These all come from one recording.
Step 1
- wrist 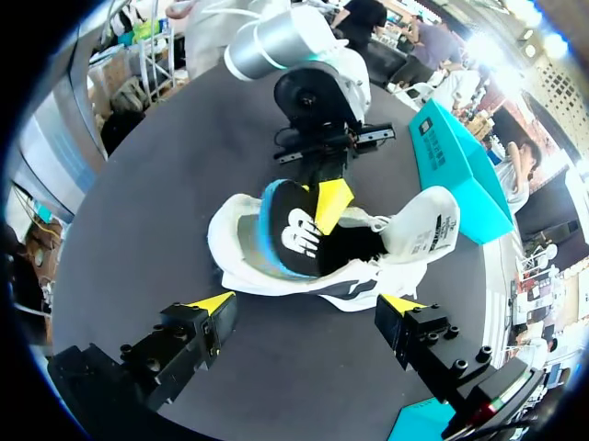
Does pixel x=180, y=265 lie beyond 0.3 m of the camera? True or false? False
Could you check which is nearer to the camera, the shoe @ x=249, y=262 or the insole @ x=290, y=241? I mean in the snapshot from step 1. insole
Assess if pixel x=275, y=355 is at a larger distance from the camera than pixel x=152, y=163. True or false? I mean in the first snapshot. False
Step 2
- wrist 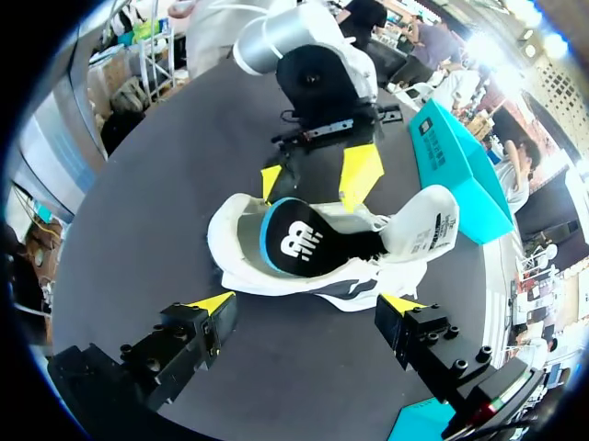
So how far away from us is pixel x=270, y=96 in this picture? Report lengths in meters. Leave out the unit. 0.371
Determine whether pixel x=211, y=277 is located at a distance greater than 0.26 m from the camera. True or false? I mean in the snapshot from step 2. False
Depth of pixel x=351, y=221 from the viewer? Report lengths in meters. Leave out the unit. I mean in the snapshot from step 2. 0.182
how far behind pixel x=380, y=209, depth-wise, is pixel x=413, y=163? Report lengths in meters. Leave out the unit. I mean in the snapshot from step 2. 0.107
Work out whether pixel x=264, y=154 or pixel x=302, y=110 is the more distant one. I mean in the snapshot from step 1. pixel x=264, y=154
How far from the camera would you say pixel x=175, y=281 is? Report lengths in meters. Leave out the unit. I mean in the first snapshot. 0.188
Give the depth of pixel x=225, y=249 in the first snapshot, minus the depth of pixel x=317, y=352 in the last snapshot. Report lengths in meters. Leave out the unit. -0.073
